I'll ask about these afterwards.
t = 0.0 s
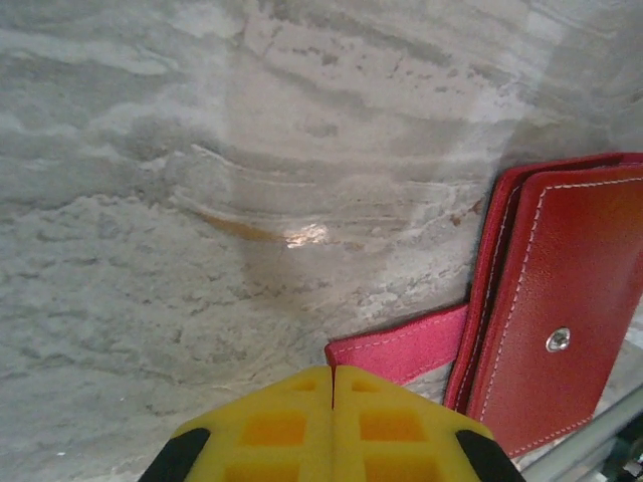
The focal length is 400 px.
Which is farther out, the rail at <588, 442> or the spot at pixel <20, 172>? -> the rail at <588, 442>
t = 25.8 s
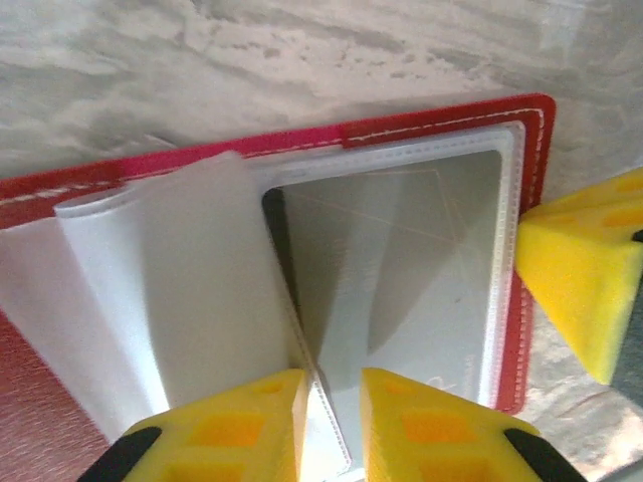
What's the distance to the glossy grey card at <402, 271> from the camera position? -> 0.090 meters
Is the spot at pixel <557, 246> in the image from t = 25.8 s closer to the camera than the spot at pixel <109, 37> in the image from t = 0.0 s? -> no
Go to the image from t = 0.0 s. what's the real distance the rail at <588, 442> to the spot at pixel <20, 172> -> 0.337 meters
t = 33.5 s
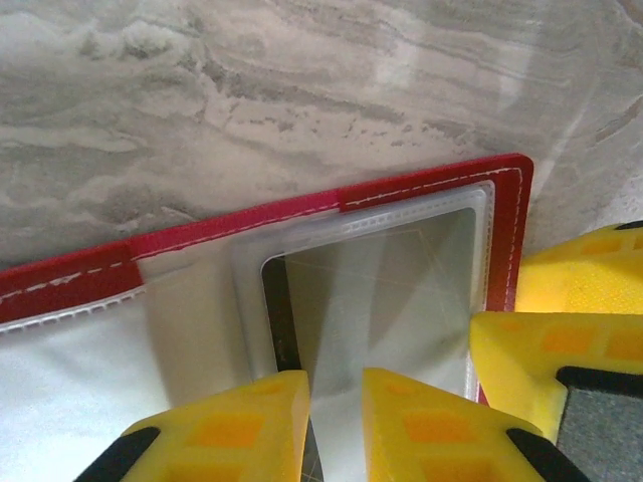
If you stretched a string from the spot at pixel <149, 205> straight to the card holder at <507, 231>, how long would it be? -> 0.093 meters
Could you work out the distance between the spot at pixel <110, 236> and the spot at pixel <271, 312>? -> 0.035 meters
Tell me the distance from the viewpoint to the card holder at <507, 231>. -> 0.112 meters
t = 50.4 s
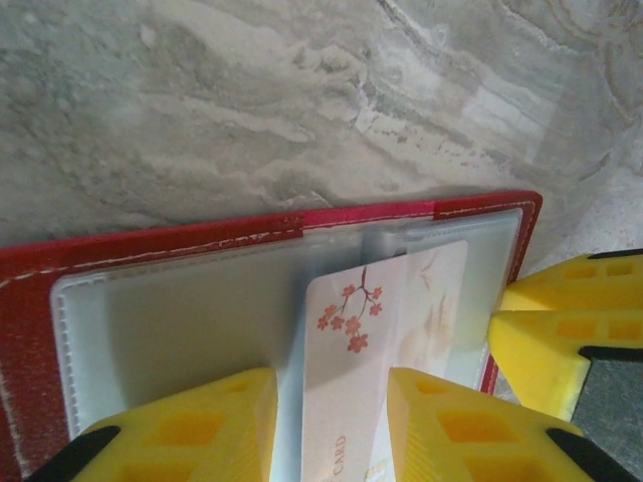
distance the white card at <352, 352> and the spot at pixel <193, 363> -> 0.038 meters
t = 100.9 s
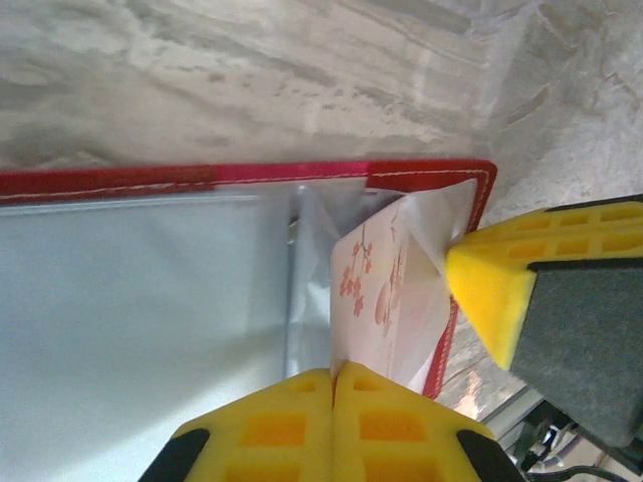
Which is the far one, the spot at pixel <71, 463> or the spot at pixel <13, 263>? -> the spot at pixel <71, 463>
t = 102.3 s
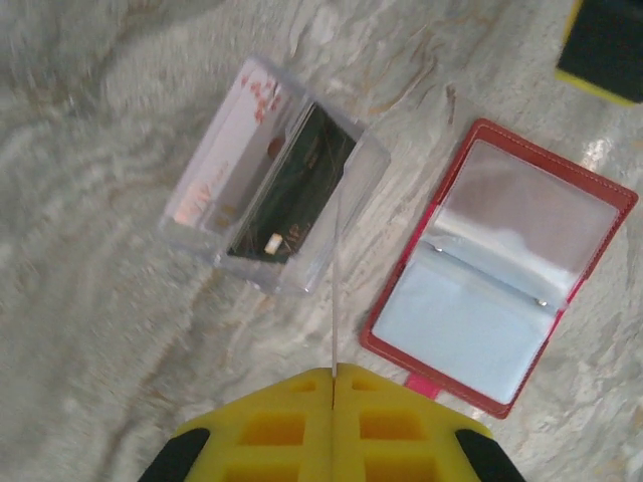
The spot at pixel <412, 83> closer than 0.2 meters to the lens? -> no
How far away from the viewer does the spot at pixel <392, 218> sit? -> 0.248 meters
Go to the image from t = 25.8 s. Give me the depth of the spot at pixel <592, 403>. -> 0.166 meters
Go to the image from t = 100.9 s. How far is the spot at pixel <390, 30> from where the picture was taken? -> 0.095 meters
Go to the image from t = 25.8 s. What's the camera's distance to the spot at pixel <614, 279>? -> 0.075 meters
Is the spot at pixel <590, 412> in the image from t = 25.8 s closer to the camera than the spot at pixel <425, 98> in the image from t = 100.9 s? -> no
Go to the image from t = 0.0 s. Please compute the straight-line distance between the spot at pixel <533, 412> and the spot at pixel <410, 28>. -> 0.134 meters
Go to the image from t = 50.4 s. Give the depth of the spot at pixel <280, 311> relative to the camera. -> 0.089 meters
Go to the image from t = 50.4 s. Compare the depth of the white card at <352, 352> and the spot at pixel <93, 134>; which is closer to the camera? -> the spot at pixel <93, 134>
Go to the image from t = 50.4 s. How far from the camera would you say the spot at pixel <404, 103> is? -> 0.095 meters
